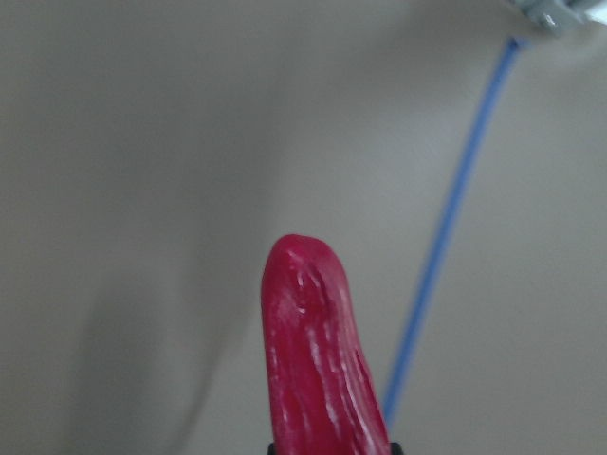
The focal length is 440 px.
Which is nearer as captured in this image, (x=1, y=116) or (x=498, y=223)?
(x=1, y=116)

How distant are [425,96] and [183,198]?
6.48 inches

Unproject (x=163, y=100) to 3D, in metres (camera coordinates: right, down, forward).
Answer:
(-0.075, -0.069, 0.235)

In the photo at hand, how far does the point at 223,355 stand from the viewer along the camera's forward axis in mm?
241

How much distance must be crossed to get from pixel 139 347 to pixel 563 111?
319 mm

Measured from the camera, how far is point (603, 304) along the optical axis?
1.047 feet

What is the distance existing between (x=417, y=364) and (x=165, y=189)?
0.184 meters

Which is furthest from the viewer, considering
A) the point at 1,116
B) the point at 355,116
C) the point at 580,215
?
the point at 580,215

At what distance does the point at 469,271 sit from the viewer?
0.943 feet

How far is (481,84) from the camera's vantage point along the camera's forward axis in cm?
29.4

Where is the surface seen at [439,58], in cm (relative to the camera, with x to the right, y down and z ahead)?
(8.8, -11.1, 28.5)

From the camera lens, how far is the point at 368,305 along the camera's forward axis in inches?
10.50

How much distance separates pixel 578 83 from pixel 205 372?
0.322 metres

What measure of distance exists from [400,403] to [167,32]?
0.833 feet

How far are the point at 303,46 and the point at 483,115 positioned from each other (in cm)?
12.9

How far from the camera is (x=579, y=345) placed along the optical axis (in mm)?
312

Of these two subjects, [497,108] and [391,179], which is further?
[497,108]

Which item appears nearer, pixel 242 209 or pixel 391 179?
pixel 242 209

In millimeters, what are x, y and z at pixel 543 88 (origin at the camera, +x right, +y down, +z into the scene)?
(169, -99, 309)

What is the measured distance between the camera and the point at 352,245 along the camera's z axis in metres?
0.265

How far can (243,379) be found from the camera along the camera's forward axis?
0.244 meters

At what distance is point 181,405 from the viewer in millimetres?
235

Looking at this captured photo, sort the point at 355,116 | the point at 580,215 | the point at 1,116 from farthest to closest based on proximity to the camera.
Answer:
the point at 580,215 → the point at 355,116 → the point at 1,116
